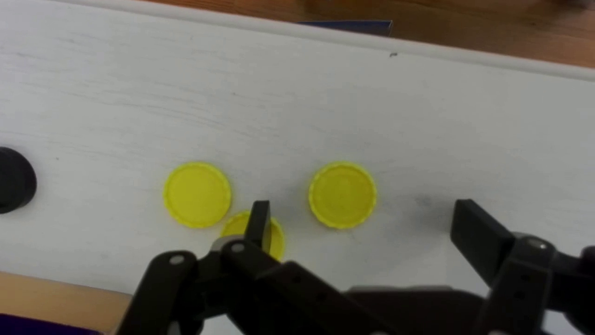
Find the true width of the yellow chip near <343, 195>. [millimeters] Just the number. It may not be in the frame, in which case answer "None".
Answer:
32
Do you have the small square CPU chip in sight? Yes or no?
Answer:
No
